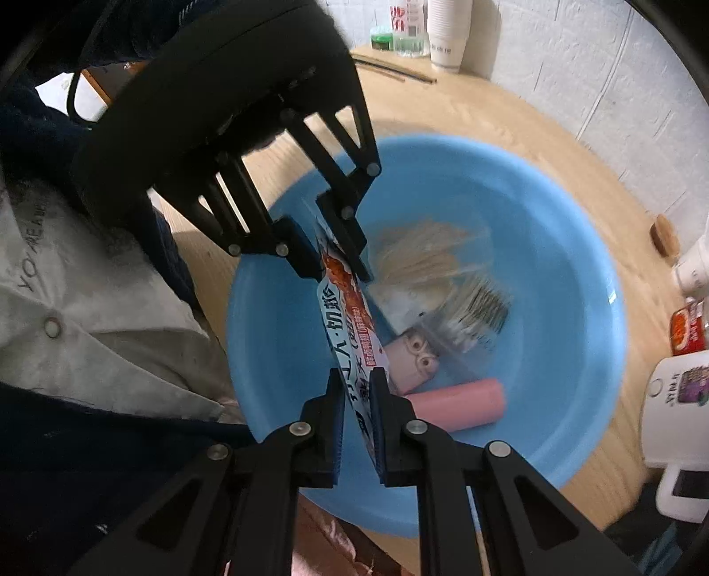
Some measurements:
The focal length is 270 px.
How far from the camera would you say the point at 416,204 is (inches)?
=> That's 7.9 in.
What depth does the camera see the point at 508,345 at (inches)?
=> About 7.5 in from the camera.
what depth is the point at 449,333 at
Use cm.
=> Approximately 18.8 cm.
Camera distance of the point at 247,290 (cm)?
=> Maybe 14.0 cm.
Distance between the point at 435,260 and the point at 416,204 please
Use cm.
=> roughly 4.7 cm
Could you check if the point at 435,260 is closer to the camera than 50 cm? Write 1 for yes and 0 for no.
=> 1
